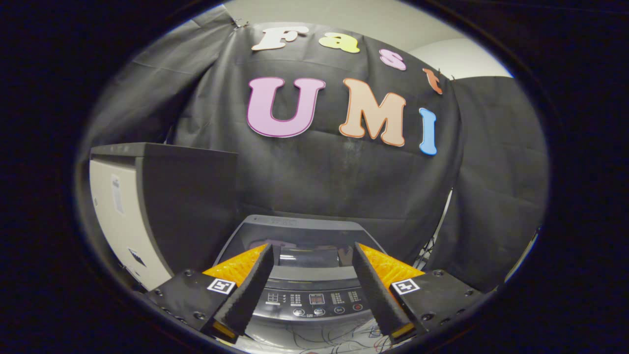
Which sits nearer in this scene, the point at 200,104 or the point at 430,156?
the point at 200,104

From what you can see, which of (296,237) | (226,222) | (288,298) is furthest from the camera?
(296,237)

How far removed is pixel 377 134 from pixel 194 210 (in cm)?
66.0

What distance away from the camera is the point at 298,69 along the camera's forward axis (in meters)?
0.508

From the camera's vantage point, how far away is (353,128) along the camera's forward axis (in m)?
0.586

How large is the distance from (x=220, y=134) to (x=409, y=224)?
3.354 feet

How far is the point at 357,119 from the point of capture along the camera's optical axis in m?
0.579

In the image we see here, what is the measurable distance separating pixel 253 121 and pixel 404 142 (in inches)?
25.58

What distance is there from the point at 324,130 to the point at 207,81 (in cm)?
59.8

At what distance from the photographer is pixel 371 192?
666mm

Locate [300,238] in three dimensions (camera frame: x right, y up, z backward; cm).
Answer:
(-4.5, -16.4, -39.5)

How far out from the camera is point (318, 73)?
52.1 centimetres

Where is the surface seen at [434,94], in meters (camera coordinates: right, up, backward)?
(0.695, 0.606, -0.616)

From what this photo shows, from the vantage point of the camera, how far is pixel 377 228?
0.706 metres

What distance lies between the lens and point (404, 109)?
0.605 meters

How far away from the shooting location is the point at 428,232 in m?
0.792

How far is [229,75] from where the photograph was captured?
1.552 feet

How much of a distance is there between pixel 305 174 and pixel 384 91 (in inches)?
22.12

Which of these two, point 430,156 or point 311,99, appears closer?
point 311,99

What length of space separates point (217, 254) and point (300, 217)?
1.355ft

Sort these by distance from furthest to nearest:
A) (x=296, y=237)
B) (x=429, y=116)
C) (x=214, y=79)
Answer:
(x=429, y=116)
(x=214, y=79)
(x=296, y=237)

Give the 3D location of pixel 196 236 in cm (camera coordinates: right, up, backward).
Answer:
(-18.8, -9.4, -18.3)

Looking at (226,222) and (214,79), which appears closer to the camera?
(226,222)
